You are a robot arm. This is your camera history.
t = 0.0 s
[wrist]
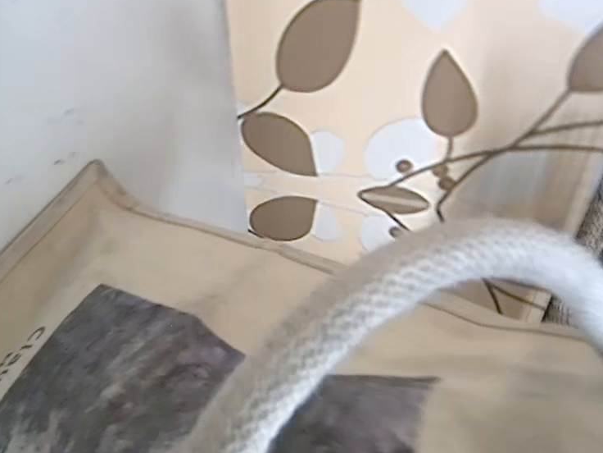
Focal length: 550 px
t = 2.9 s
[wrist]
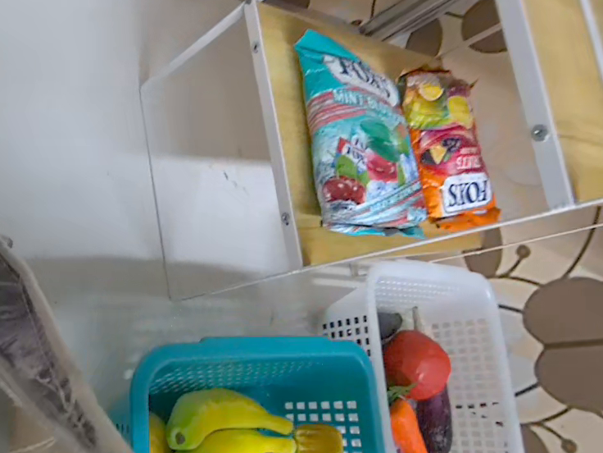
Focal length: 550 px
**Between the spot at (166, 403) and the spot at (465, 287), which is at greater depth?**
spot at (465, 287)

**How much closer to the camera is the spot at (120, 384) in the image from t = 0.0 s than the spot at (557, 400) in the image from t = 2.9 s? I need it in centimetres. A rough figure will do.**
54

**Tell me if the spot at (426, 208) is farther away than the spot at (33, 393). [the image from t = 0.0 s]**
Yes

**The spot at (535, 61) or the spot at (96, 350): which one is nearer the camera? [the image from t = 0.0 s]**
spot at (96, 350)

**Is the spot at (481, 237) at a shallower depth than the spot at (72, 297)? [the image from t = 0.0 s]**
Yes

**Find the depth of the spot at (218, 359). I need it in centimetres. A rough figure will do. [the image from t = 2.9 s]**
41

